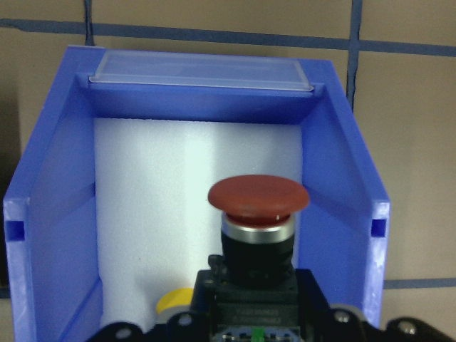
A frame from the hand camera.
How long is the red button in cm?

4.3

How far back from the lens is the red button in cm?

13.4

